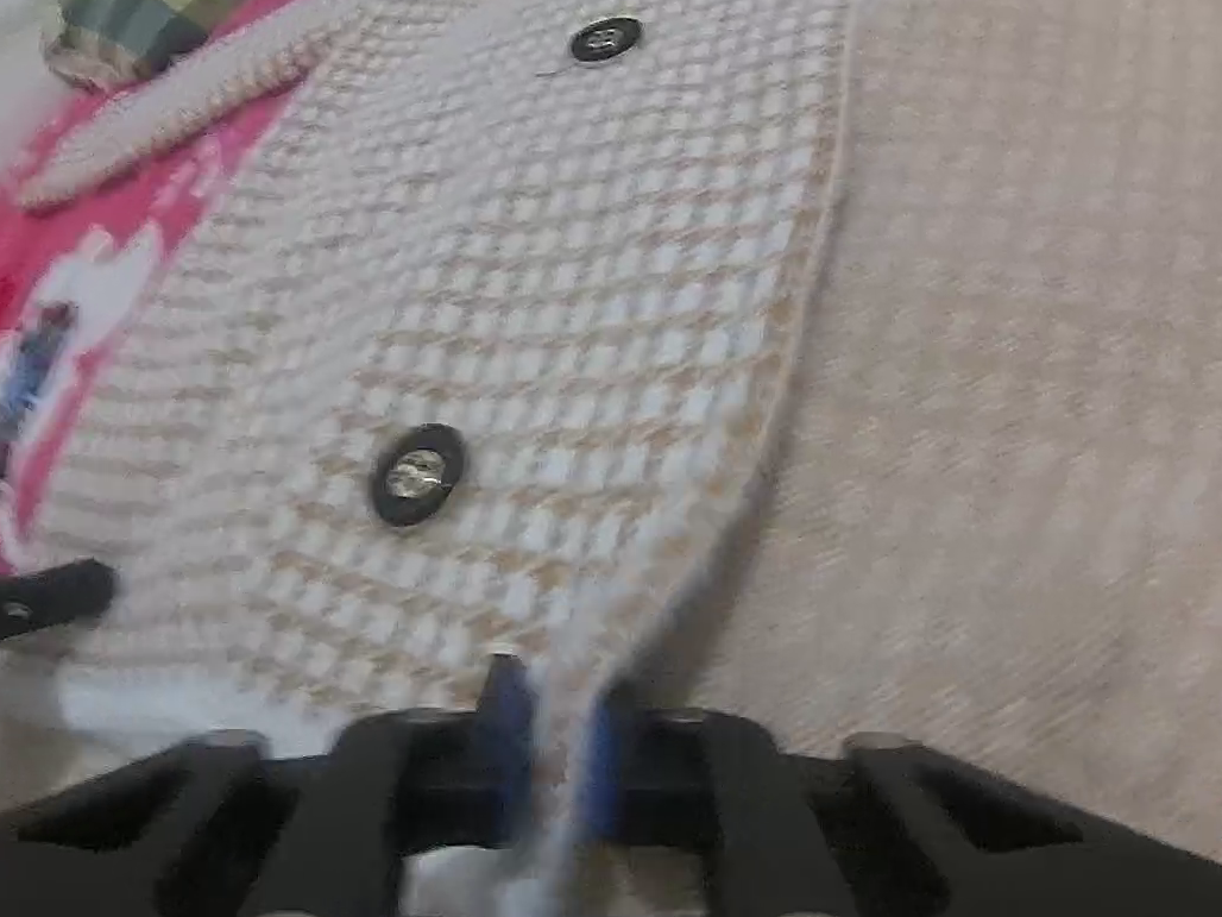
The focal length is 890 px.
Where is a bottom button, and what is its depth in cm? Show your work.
Position in the image: (419, 476)
Edges: (376, 516), (459, 433)
Size in pixels = √((459 - 376)² + (516 - 433)²) = 117 px
Actual size ≈ 2.5 cm
Depth = focal length × actual size / size in pixels = 890 × 2.5 / 117 = 19.0 cm
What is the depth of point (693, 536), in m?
0.156
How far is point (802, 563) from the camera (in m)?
0.159
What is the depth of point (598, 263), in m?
0.207
